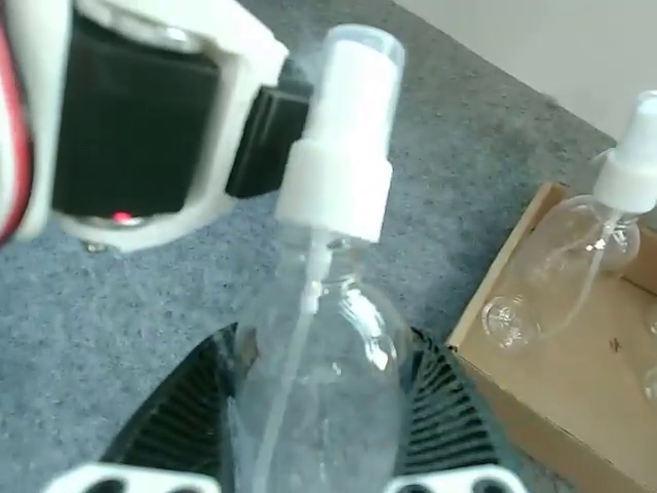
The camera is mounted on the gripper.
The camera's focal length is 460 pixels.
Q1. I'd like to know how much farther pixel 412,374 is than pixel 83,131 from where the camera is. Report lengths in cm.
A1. 4 centimetres

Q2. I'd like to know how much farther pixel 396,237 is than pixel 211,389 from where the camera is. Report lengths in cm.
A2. 21 centimetres

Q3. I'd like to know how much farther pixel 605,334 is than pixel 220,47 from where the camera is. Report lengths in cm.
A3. 20 centimetres

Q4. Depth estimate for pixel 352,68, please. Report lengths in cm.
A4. 10 centimetres

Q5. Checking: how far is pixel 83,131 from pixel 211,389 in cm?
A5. 5 centimetres

